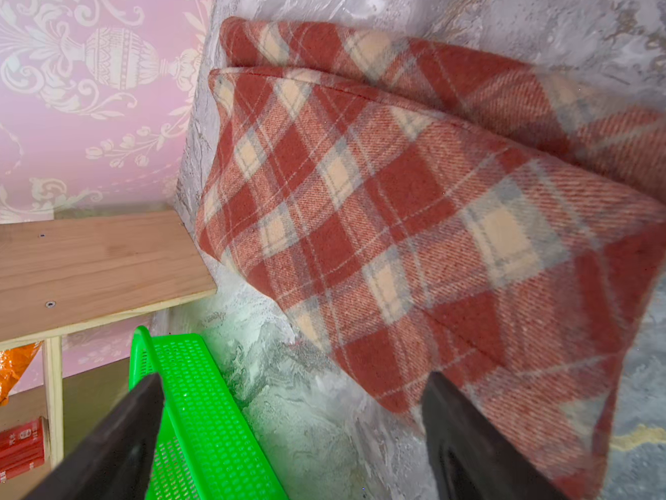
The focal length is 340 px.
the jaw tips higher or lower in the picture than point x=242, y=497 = higher
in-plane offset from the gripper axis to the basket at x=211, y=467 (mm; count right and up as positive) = -86, -332
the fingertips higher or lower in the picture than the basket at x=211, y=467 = higher
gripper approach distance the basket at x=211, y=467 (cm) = 15.3
